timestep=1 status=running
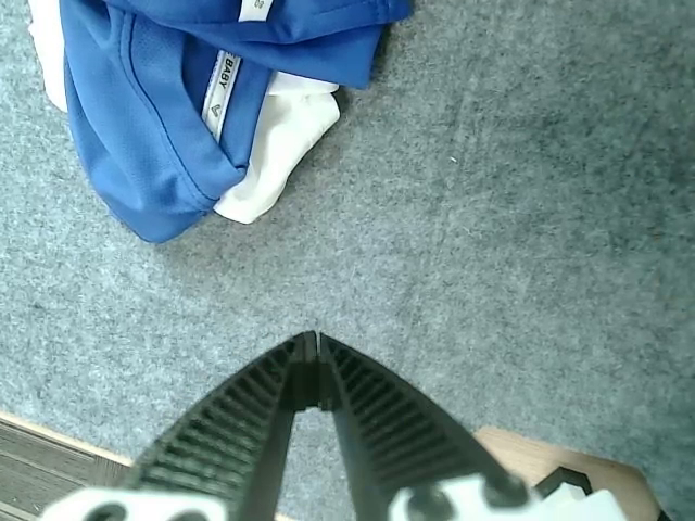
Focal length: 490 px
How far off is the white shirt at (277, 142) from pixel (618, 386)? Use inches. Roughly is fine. 8 in
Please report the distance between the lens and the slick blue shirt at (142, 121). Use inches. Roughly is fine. 9 in
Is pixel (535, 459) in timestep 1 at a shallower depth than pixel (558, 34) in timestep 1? no
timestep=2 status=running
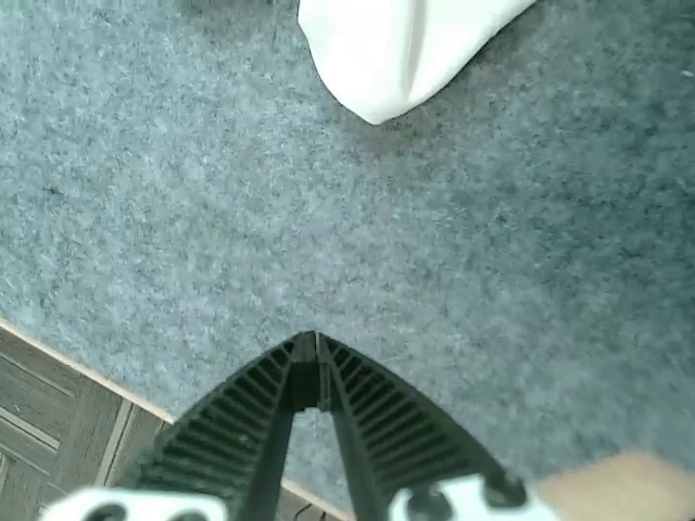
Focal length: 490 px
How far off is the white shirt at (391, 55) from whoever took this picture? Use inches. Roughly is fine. 6 in
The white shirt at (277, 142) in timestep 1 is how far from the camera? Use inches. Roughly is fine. 9 in
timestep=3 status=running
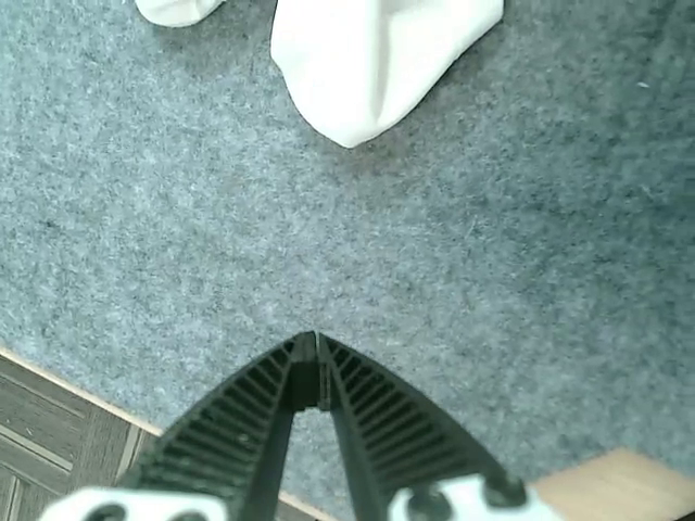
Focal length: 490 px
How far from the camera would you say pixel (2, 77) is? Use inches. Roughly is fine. 9 in
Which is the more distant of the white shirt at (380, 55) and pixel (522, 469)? pixel (522, 469)
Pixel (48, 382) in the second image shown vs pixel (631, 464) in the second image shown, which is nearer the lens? pixel (631, 464) in the second image shown
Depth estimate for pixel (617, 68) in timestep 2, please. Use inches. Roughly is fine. 7 in
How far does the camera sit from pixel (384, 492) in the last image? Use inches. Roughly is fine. 3 in
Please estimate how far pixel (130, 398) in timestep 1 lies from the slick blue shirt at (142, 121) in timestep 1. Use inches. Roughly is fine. 7 in
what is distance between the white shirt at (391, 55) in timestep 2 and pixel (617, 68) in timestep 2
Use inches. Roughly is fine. 3 in
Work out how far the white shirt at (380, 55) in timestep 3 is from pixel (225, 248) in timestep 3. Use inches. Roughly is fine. 4 in
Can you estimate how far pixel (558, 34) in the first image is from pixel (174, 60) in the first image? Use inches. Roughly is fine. 7 in
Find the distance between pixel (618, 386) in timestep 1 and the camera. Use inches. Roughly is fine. 9 in
